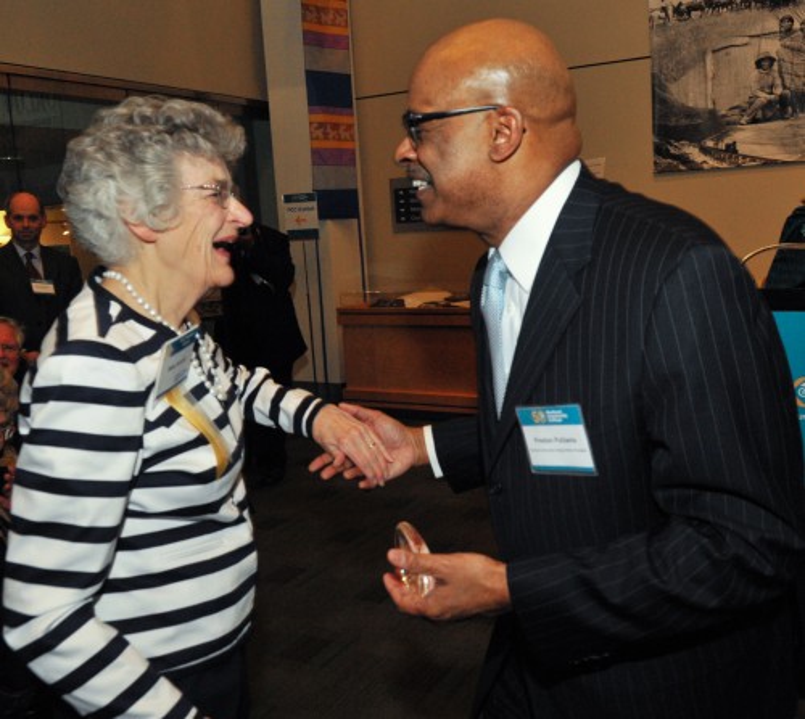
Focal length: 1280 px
- Find the depth of the man's eyeglasses at column 432, row 116.
(A) 2.72m
(B) 1.43m
- (B)
- Find the depth of the pearl necklace at column 198, row 348.
(A) 0.83m
(B) 1.50m
- (B)
- Need depth of the shirt cuff at column 432, row 452 from the camera.
(A) 1.71m
(B) 3.34m
- (A)
